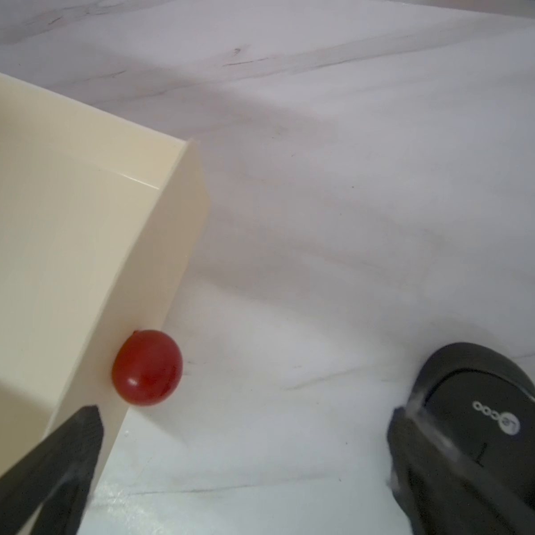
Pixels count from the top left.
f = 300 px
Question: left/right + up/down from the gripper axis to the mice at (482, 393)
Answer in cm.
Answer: 12.4 centimeters right; 4.1 centimeters down

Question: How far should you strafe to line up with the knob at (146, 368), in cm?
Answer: 4.4 centimeters left

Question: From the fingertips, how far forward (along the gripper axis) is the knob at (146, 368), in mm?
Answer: 35 millimeters

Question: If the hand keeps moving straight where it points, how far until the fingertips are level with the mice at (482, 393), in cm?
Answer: 4.8 centimeters

